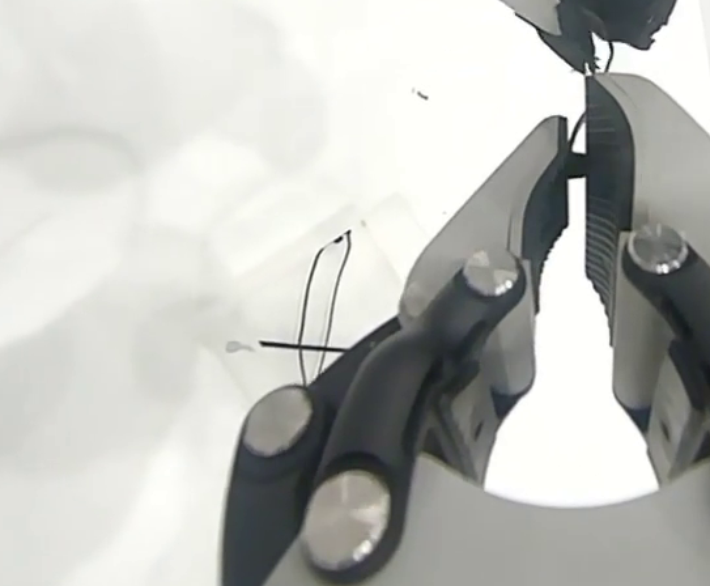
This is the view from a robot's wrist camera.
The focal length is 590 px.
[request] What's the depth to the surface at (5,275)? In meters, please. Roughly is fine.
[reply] About 0.29 meters
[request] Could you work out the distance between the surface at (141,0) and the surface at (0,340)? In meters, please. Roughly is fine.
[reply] About 0.15 meters
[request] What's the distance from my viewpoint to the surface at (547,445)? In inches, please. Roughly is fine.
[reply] About 16 inches
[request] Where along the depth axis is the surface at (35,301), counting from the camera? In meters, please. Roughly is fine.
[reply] About 0.29 meters
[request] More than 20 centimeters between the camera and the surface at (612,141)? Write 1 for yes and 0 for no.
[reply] 0
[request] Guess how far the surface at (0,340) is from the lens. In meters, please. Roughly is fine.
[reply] About 0.29 meters
